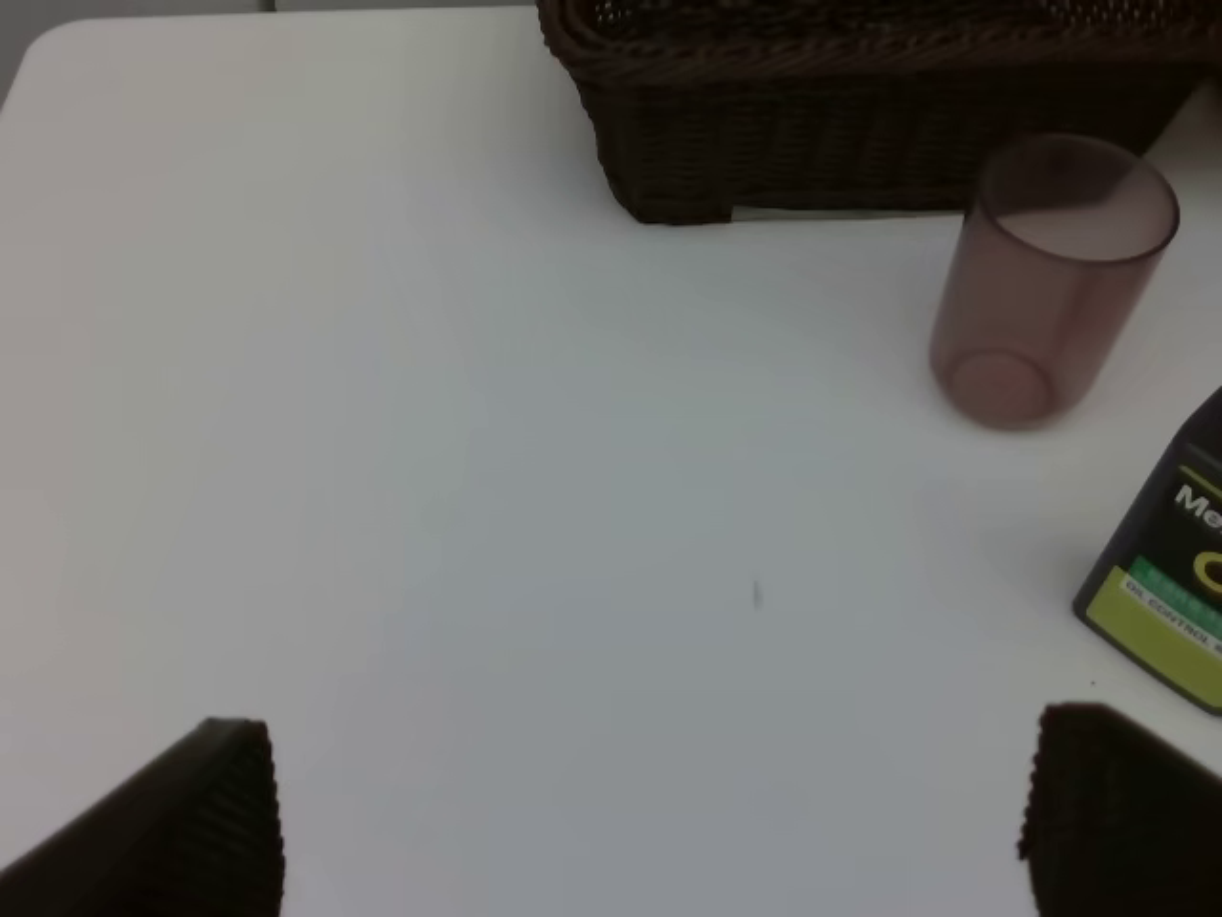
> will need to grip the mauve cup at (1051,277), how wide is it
My estimate is 3 inches.
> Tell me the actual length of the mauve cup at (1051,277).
Looks like 5 inches.
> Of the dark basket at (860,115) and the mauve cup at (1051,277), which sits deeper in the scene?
The dark basket is the farther one.
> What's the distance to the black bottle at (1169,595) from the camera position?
That's 15 inches.
